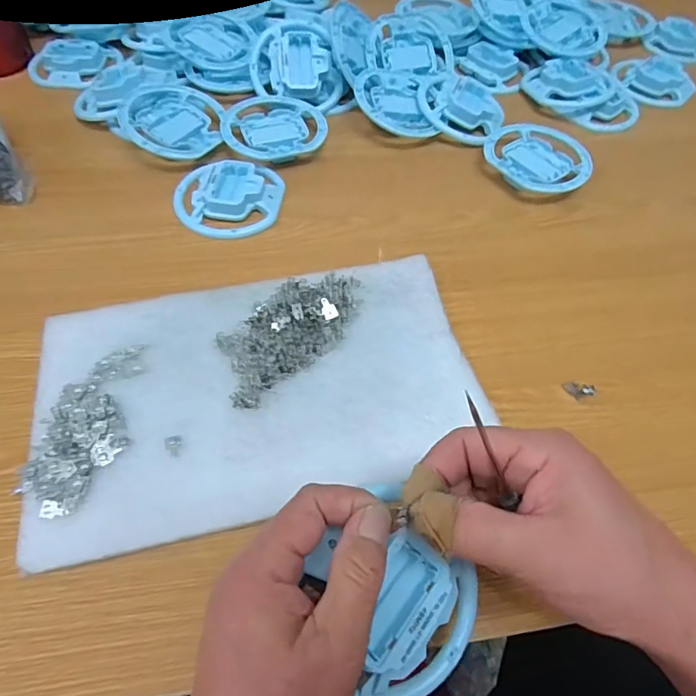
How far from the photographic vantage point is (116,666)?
274mm

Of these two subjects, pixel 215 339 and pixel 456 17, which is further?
pixel 456 17

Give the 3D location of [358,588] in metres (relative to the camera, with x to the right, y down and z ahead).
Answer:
(0.004, 0.099, 0.206)

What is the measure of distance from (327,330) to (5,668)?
0.901 feet

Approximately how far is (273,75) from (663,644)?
1.913 feet

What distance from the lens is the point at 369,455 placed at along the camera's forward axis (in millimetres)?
331

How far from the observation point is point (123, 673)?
10.76 inches

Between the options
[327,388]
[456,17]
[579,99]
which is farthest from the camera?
[456,17]

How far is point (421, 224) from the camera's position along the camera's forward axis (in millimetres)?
473

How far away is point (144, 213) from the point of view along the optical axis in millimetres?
480

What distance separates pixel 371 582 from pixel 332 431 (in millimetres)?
139

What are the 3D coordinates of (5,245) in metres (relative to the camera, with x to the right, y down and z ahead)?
(-0.307, -0.092, 0.448)

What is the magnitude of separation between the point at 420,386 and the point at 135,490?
0.20 metres

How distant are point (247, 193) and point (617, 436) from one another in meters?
0.37

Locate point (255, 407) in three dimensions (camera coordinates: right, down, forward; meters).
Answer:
(-0.064, 0.041, 0.347)

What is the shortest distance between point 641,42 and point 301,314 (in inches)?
27.01

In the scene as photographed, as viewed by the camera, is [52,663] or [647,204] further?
[647,204]

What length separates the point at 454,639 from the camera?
0.847ft

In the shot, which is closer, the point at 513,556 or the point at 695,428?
the point at 513,556

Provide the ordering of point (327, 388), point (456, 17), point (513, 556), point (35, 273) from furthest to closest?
point (456, 17) > point (35, 273) > point (327, 388) > point (513, 556)

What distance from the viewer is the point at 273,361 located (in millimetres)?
364

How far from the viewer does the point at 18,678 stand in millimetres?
266

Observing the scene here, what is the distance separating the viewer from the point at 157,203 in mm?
485
